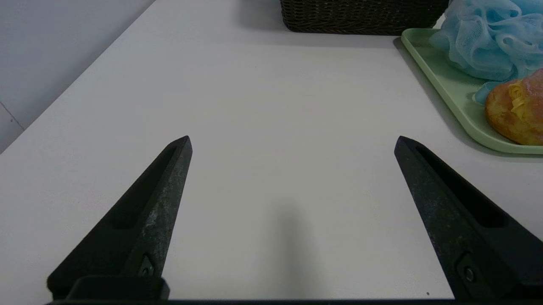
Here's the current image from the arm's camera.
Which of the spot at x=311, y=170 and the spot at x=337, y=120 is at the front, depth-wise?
The spot at x=311, y=170 is nearer.

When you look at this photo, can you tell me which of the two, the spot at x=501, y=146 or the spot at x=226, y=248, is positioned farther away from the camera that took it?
The more distant is the spot at x=501, y=146.

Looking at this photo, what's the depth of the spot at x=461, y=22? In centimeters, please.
31.2cm.

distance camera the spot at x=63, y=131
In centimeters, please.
About 26.1cm.

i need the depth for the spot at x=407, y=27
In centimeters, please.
Around 41.8cm.

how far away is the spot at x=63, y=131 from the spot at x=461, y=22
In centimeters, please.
44.2cm or so.

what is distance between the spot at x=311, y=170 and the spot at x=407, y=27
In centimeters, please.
Roughly 33.5cm in a straight line.

